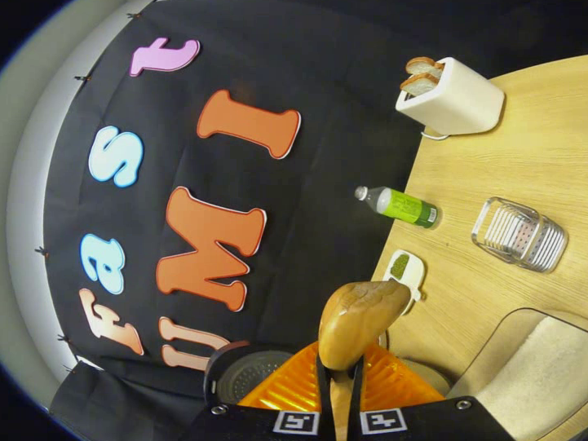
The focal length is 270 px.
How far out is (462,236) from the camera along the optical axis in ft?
1.500

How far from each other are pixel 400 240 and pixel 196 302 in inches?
26.90

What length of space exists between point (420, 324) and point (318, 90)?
0.756 m

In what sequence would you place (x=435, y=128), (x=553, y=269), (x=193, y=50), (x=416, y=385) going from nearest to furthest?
(x=416, y=385) → (x=553, y=269) → (x=435, y=128) → (x=193, y=50)

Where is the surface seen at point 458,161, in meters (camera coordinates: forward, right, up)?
(0.524, 0.390, 0.165)

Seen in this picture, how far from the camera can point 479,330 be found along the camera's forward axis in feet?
1.075

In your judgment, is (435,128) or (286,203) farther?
(286,203)

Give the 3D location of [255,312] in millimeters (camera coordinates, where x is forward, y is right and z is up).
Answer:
(809, -134, -341)

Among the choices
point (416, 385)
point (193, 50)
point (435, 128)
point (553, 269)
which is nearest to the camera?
point (416, 385)

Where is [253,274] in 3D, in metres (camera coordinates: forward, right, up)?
(0.783, -0.128, -0.186)

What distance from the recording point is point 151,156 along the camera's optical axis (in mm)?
703

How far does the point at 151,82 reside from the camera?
2.152 feet

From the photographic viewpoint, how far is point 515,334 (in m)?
0.240

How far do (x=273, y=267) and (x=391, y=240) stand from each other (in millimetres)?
374

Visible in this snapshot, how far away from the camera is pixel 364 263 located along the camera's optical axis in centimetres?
79.1

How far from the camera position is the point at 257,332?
824mm

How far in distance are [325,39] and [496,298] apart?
900mm

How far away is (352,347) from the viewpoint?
0.309 ft

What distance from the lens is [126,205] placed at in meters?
0.726

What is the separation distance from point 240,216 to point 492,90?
726 millimetres

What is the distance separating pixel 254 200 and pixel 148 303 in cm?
56.9

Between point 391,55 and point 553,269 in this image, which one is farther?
point 391,55
